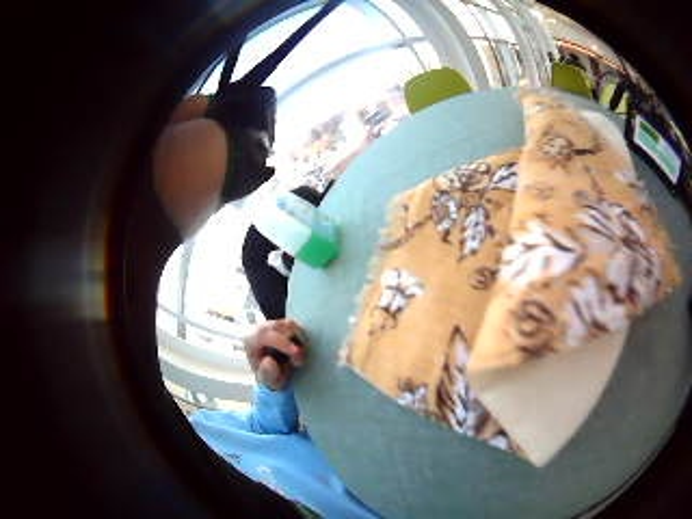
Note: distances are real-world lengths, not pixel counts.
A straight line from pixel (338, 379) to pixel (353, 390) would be 2.3 centimetres long.
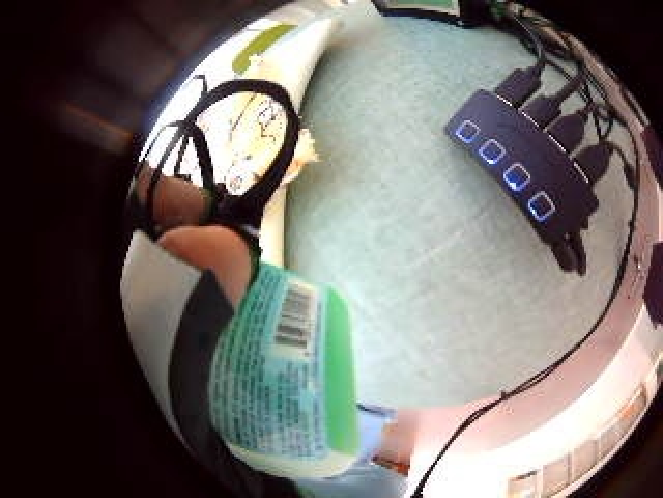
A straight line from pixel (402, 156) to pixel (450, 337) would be 15.9 centimetres long.
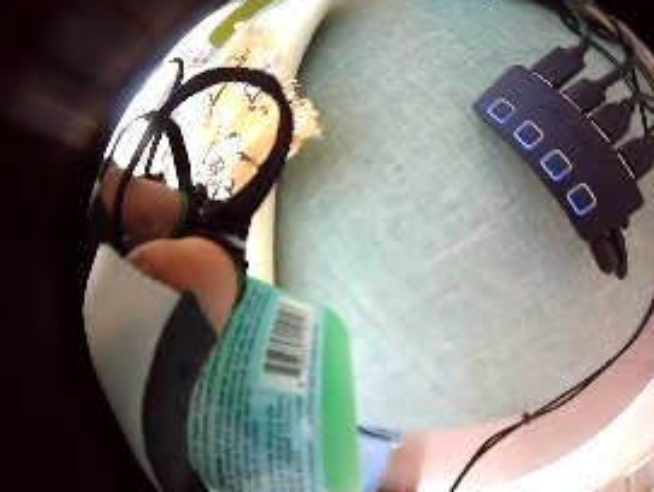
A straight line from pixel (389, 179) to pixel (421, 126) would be 4.3 centimetres long.
